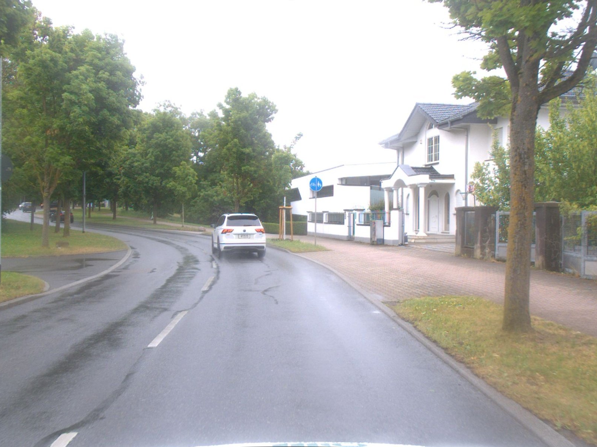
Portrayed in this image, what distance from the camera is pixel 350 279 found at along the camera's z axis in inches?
572

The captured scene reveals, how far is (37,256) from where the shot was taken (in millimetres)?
23121

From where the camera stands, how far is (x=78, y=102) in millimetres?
23103

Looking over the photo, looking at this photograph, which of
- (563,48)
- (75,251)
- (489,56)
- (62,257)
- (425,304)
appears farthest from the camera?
(75,251)

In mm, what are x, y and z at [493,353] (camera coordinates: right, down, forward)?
(2060, 1309, 6416)

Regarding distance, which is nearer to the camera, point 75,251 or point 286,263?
point 286,263

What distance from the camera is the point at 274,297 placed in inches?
455

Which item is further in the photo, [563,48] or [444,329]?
[444,329]

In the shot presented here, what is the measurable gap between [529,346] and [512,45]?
3347 millimetres

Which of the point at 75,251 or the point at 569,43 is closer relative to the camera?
the point at 569,43

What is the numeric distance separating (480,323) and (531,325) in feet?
2.64

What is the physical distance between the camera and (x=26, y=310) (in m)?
9.88

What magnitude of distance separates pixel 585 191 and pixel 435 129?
721 inches

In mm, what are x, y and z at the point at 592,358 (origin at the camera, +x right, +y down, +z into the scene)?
(2956, 1295, 6116)

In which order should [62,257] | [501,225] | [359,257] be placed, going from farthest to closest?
[62,257], [359,257], [501,225]

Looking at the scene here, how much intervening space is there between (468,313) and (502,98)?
3020mm

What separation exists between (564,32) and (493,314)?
3944 mm

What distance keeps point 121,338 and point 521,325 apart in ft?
16.1

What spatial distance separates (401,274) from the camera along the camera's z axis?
15.0m

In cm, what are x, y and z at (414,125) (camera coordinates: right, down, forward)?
(718, -578, 3735)

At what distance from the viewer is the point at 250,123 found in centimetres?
4010

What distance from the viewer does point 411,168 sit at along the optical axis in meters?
34.8

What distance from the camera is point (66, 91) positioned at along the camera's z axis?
73.9 feet
